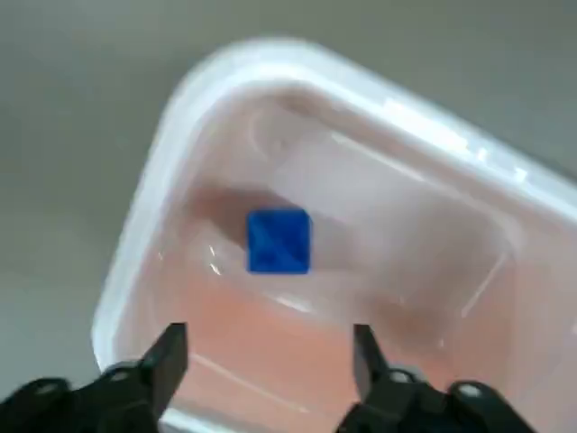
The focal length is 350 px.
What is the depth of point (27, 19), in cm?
27.8
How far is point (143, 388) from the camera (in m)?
0.101
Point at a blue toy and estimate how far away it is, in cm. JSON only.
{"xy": [279, 241], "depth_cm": 30.8}
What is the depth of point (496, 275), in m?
0.347
